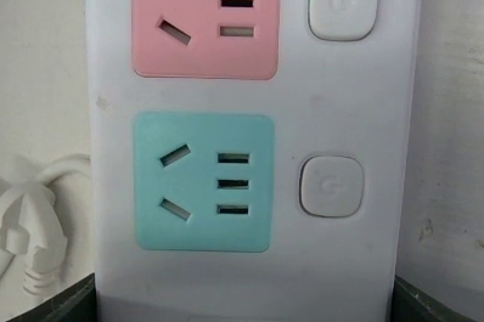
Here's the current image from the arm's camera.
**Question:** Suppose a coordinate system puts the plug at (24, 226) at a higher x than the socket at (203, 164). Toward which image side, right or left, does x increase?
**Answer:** left

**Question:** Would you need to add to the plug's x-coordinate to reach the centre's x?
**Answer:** yes

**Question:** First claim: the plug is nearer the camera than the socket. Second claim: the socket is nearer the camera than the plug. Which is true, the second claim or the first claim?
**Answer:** the second claim

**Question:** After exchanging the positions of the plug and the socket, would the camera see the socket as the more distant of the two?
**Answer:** yes

